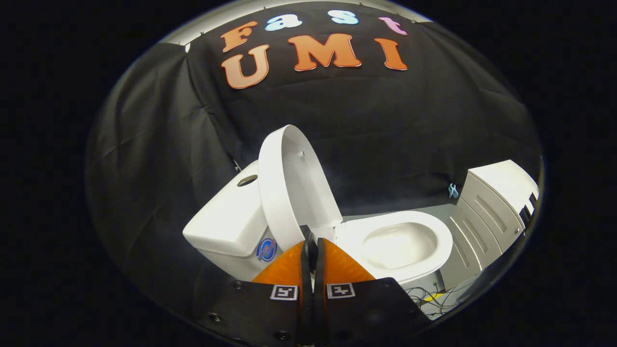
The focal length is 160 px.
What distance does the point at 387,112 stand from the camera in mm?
775

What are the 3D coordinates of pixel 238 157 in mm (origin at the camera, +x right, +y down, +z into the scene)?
(-527, -179, 1021)

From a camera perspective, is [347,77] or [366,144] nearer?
[347,77]

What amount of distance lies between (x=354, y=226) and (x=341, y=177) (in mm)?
547

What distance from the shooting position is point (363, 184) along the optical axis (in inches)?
41.89

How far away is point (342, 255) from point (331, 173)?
3.099ft

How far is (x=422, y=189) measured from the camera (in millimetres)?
1029

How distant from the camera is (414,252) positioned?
467 millimetres

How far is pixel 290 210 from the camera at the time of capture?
0.444 feet

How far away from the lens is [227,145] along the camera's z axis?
3.085 ft

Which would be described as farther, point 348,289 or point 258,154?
point 258,154

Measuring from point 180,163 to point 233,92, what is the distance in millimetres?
606

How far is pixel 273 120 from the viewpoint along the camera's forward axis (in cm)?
88.0

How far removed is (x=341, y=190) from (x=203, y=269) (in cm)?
112.9

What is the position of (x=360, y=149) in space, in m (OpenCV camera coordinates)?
(0.291, -0.213, 0.925)

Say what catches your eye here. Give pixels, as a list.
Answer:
- tank (231,217)

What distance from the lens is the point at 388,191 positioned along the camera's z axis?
3.523 feet

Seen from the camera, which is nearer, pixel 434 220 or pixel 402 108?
pixel 434 220
